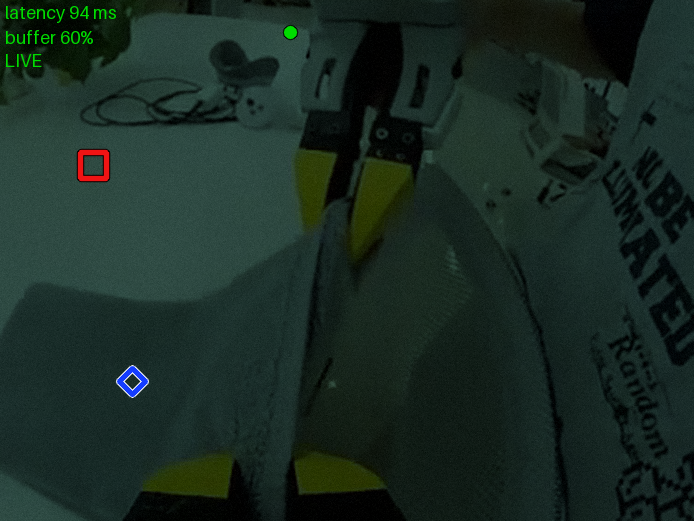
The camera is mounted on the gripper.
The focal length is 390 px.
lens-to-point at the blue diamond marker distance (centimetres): 27.2
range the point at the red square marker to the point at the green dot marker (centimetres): 127.3
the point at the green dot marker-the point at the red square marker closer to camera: point at the red square marker
